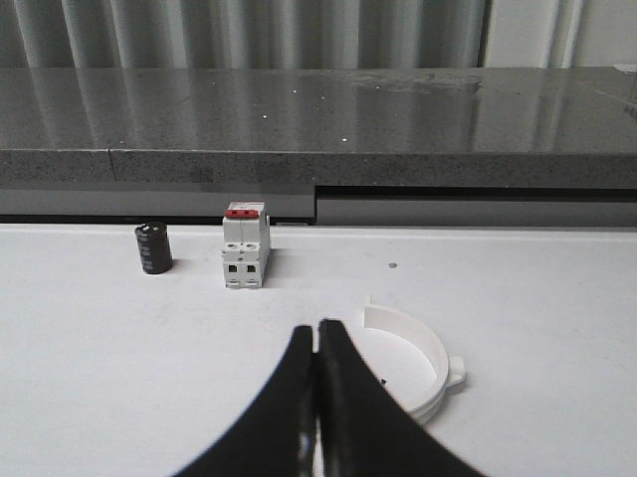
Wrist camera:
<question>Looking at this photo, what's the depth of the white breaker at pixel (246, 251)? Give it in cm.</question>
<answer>46.0</answer>
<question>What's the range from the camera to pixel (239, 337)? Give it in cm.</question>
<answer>41.0</answer>
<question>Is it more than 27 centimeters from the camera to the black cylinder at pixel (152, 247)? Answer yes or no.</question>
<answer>yes</answer>
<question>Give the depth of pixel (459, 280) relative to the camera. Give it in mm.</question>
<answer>483</answer>
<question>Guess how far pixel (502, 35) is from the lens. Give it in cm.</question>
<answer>100.0</answer>
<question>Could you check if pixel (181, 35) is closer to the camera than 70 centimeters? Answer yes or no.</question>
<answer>no</answer>
